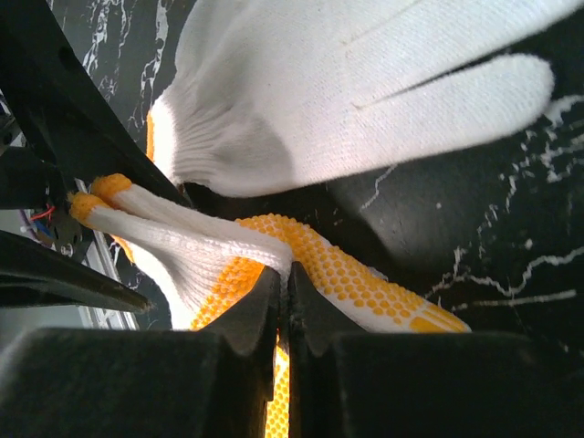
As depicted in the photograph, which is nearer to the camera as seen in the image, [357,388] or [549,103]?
[357,388]

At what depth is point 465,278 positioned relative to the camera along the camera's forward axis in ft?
0.403

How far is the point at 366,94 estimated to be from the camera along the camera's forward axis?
0.135m

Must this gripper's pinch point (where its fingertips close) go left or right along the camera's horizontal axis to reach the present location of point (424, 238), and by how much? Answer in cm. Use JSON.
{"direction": "right", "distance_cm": 5.1}

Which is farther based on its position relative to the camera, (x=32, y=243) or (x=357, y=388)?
(x=32, y=243)

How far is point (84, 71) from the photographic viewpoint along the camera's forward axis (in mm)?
134

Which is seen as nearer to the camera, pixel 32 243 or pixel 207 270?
pixel 32 243

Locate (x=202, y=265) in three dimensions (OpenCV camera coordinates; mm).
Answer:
(-37, 18, 146)

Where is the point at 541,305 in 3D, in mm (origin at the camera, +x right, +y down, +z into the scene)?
(77, 25, 109)

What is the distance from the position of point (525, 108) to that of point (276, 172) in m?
0.097

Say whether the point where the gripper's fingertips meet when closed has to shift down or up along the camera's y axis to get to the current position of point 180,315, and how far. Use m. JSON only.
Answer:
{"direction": "down", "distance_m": 0.023}

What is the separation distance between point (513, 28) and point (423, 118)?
0.035 m

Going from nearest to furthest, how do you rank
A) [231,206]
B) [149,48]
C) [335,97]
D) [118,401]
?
[118,401], [335,97], [231,206], [149,48]

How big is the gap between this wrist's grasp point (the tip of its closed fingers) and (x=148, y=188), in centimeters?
7.2

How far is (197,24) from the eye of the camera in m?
0.193

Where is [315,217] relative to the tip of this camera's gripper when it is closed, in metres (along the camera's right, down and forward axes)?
(0.013, -0.022, 0.013)

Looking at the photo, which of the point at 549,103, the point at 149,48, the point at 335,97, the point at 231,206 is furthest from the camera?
the point at 149,48

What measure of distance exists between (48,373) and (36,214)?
0.433m

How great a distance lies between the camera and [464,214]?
0.122 meters

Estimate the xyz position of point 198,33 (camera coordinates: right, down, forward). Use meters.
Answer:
(-0.051, -0.103, 0.193)

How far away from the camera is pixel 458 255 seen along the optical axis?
124 mm

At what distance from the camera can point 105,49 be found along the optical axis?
0.290 metres

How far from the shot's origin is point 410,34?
124 mm

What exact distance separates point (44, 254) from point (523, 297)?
15.6 cm

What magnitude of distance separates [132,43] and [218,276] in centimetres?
21.0

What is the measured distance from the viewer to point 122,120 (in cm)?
27.8
